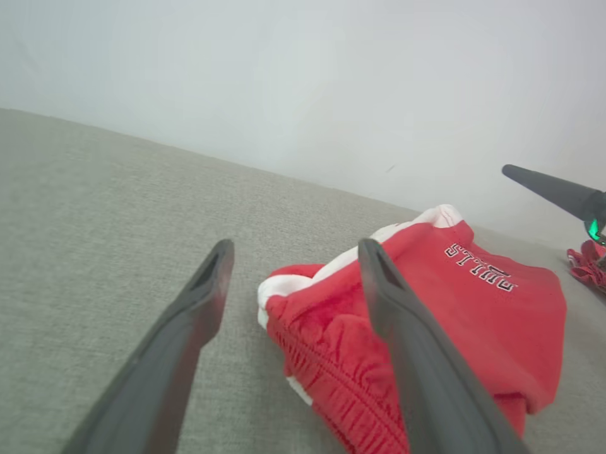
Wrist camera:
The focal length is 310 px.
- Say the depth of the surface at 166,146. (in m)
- approximately 0.332 m
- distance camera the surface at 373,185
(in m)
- approximately 0.580 m
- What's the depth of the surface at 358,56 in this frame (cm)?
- approximately 45.9 cm
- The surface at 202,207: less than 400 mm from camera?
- yes
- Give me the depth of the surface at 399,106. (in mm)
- approximately 505 mm
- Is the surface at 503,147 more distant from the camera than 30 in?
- no
